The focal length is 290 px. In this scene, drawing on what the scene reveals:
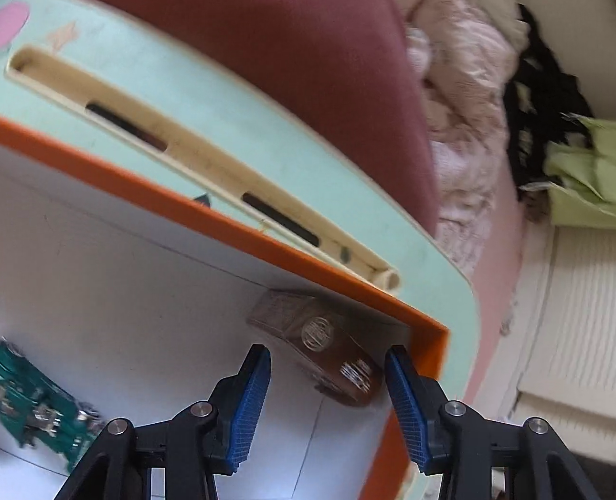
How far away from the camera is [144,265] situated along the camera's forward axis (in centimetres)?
12.7

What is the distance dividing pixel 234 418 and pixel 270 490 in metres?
0.15

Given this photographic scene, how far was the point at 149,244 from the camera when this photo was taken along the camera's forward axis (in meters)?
0.13

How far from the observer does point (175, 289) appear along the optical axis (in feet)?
0.44

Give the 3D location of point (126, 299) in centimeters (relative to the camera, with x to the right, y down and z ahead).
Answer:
(-8.8, 2.1, 12.1)

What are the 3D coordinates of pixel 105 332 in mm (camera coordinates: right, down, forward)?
(-100, 37, 115)

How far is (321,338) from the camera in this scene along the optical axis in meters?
0.12

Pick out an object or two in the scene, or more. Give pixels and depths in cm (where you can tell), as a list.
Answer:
- mint-green table [280,116]
- orange box [308,264]
- green circuit board [26,398]
- brown packet [323,355]: 11.9 cm

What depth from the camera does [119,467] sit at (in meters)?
0.05

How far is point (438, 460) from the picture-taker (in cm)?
5.5

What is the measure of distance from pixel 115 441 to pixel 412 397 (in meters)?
0.09

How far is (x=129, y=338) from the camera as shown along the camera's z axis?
12.1 centimetres

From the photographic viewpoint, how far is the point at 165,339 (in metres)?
0.13

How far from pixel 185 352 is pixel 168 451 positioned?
8.6 centimetres

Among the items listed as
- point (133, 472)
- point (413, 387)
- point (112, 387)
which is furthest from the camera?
point (112, 387)

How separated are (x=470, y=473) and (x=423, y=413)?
27 millimetres

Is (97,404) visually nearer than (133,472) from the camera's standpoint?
No

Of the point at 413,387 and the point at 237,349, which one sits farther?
the point at 237,349
